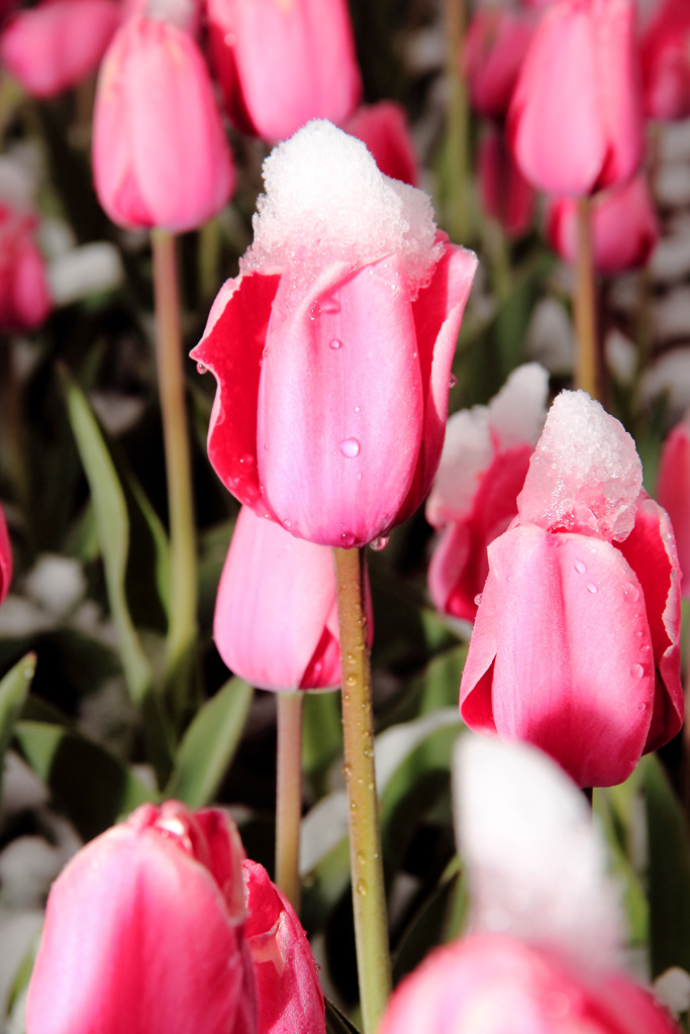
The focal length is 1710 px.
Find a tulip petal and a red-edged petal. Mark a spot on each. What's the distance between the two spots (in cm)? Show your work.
Tulip petal: at (562, 652), depth ≈ 33.6 cm
Red-edged petal: at (340, 404), depth ≈ 34.8 cm
Difference across the image ≈ 6.6 cm
Depth difference = 34.8 − 33.6 = 1.2 cm
Straight-line distance = √(difference across the image² + depth difference²) = √(6.6² + 1.2²) = 6.7 cm
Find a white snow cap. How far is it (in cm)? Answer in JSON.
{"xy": [533, 851], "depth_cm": 25.9}
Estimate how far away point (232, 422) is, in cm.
35.8
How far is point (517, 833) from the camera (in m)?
0.260
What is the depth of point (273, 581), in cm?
41.5
